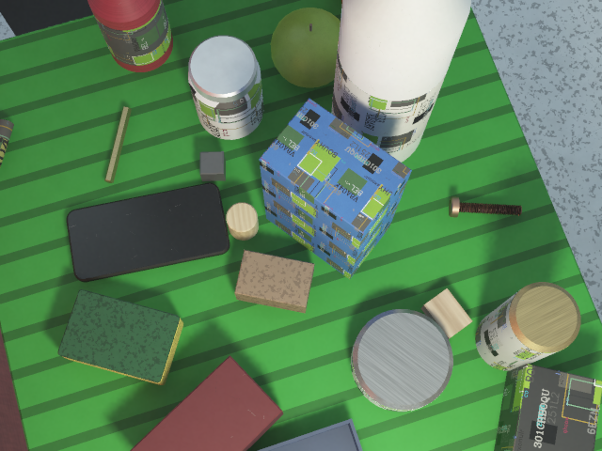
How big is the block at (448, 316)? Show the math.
Actual span ≈ 3.5 cm
Edge pixels: (434, 298), (459, 331)
Span in the image = √((459 − 434)² + (331 − 298)²) = 41 px
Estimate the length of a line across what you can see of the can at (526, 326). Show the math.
Actual span ≈ 5.1 cm
Edge pixels: (513, 295), (540, 358)
Span in the image = √((540 − 513)² + (358 − 295)²) = 69 px
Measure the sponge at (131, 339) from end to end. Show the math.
Actual span ≈ 9.3 cm
Edge pixels: (68, 322), (174, 351)
Span in the image = √((174 − 68)² + (351 − 322)²) = 110 px
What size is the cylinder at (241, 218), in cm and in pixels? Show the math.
Actual span ≈ 3.5 cm
Edge pixels: (238, 203), (247, 239)
Span in the image = √((247 − 238)² + (239 − 203)²) = 37 px
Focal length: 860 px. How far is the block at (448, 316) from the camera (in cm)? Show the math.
Distance = focal length × actual span ÷ span in the image = 860 × 3.5 ÷ 41 = 73.4 cm
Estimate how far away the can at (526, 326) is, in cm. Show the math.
Distance = focal length × actual span ÷ span in the image = 860 × 5.1 ÷ 69 = 63.6 cm
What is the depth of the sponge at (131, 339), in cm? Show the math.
Distance = focal length × actual span ÷ span in the image = 860 × 9.3 ÷ 110 = 72.7 cm
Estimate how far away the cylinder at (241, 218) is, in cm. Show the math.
Distance = focal length × actual span ÷ span in the image = 860 × 3.5 ÷ 37 = 81.4 cm
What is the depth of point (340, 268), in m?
0.763
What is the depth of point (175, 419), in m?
0.690
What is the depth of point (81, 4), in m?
1.335
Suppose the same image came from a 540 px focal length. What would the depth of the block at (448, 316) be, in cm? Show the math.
Distance = focal length × actual span ÷ span in the image = 540 × 3.5 ÷ 41 = 46.1 cm
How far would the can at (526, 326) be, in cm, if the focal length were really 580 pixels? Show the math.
Distance = focal length × actual span ÷ span in the image = 580 × 5.1 ÷ 69 = 42.9 cm
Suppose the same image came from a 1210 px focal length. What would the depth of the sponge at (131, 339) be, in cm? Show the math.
Distance = focal length × actual span ÷ span in the image = 1210 × 9.3 ÷ 110 = 102.3 cm
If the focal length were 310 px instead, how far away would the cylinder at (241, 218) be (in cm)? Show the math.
Distance = focal length × actual span ÷ span in the image = 310 × 3.5 ÷ 37 = 29.3 cm
